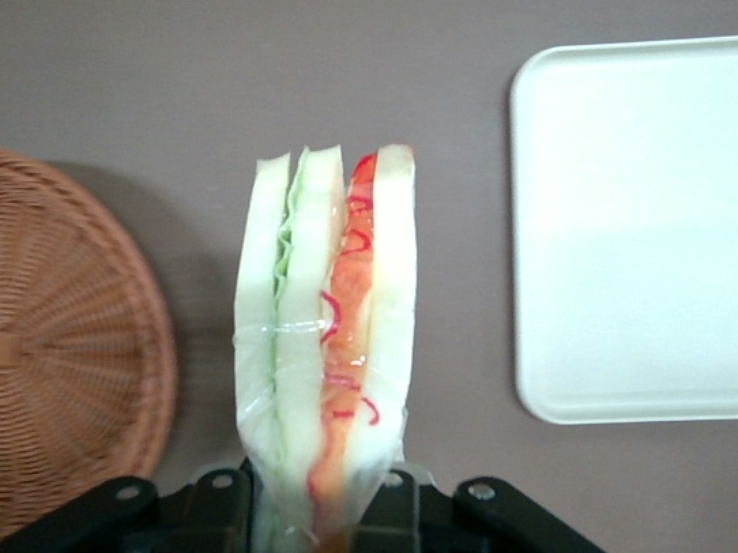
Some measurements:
From the lens, the spot at column 462, row 376 is about 39.4 centimeters away.
From the viewpoint of this photo, the spot at column 349, row 119 is 37.9 centimeters away.
In camera coordinates, the spot at column 191, row 213 has a depth of 38.9 centimeters.
